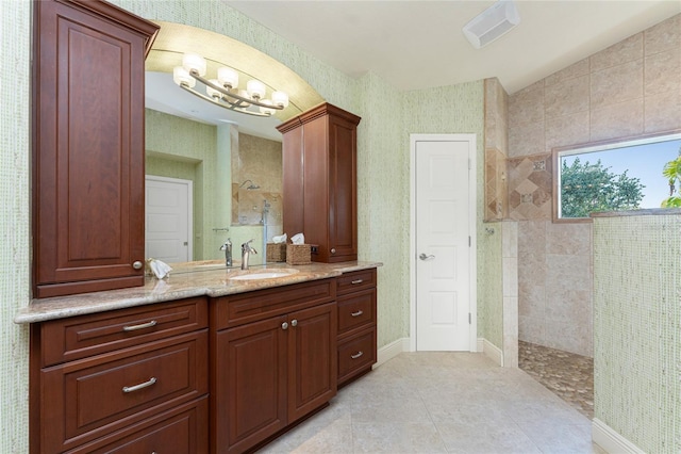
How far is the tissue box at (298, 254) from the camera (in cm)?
243.0
